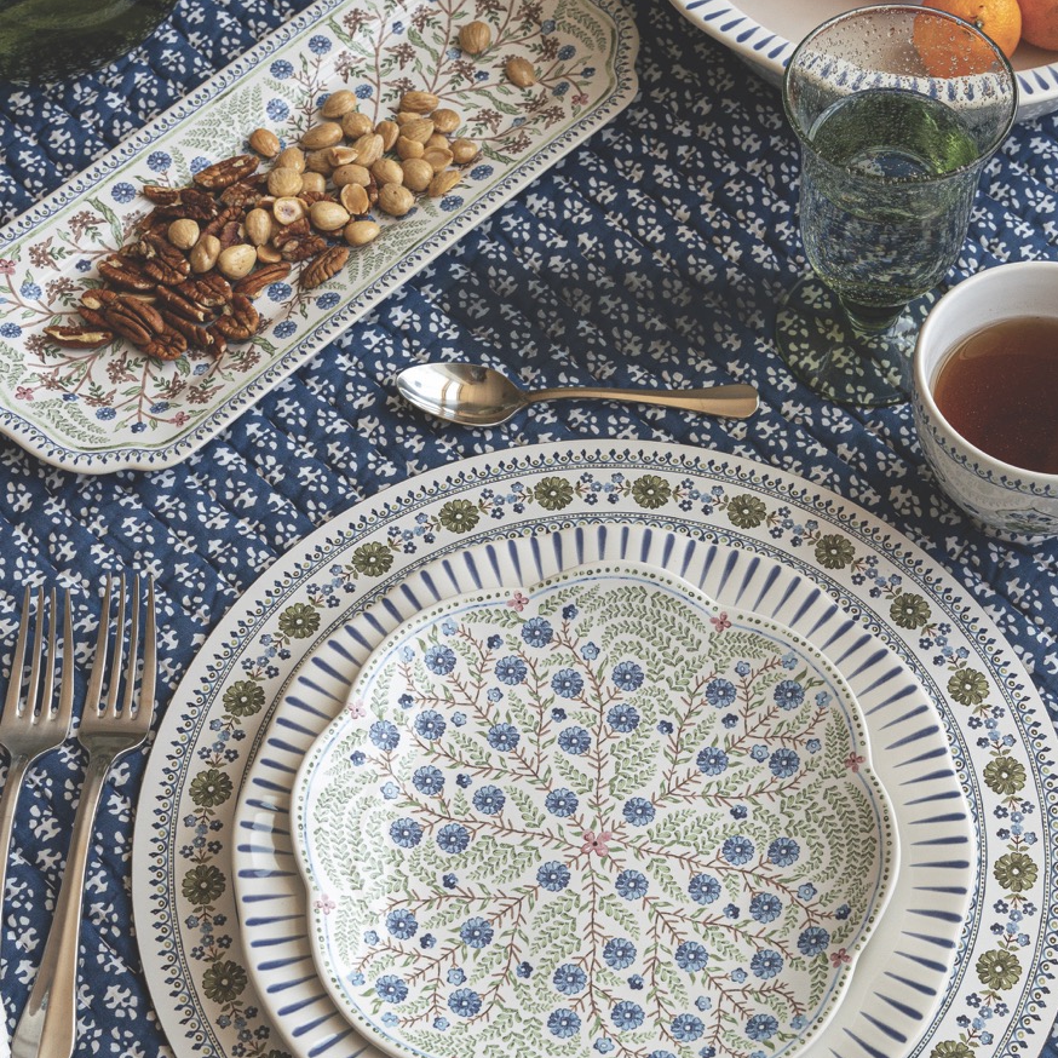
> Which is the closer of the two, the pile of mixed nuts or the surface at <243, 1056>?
Of the pile of mixed nuts and the surface at <243, 1056>, the shallower in depth is the surface at <243, 1056>.
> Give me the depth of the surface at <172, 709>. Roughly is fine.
The surface at <172, 709> appears at a camera distance of 34 in.
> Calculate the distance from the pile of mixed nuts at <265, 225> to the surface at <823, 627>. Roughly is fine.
The surface at <823, 627> lies at a distance from the pile of mixed nuts at <265, 225> of about 12 in.
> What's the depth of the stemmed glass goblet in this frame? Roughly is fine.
The z-distance from the camera to the stemmed glass goblet is 33 in.
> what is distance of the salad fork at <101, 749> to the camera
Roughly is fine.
From the lens, the salad fork at <101, 749> is about 34 in away.
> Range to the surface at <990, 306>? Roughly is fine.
The depth of the surface at <990, 306> is 34 in.
